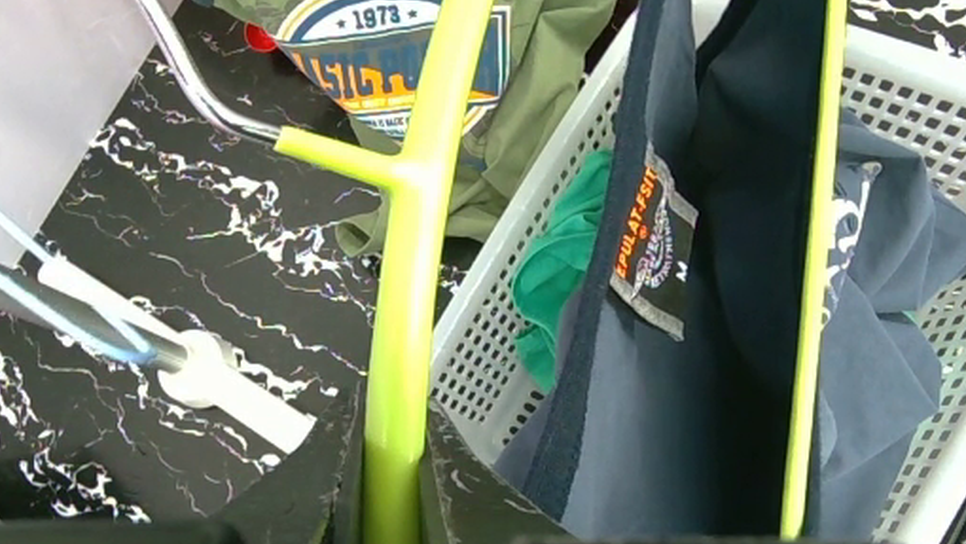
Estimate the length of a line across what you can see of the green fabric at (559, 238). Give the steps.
True size ≈ 13.3 cm
Edges: (523, 365), (580, 170)
Size in pixels = √((580 − 523)² + (365 − 170)²) = 203 px
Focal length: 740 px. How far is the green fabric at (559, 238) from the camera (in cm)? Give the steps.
Depth = focal length × true size ÷ size in pixels = 740 × 13.3 ÷ 203 = 48.5 cm
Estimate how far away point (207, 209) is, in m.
0.645
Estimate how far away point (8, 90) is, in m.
0.613
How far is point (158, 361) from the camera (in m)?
0.532
